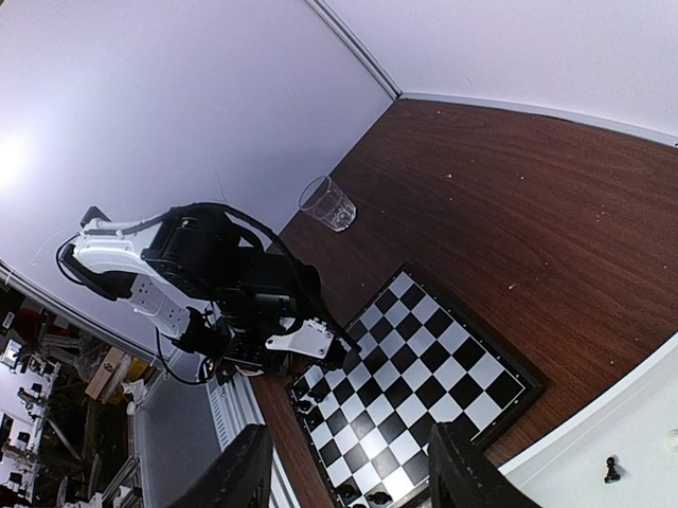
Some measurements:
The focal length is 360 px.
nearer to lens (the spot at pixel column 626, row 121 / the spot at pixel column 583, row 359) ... the spot at pixel column 583, row 359
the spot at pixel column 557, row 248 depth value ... 38.8 cm
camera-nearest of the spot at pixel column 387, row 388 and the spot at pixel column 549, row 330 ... the spot at pixel column 549, row 330
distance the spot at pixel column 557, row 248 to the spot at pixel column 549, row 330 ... 10.7 cm
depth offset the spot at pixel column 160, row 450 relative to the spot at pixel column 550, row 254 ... 33.3 cm
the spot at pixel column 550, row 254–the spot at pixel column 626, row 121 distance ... 25.6 cm
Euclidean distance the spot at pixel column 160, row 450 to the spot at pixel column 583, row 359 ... 90.8 cm
